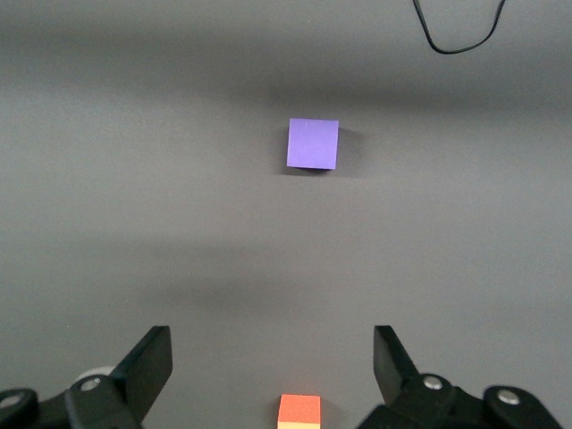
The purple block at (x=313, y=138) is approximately 6.0 cm in width.
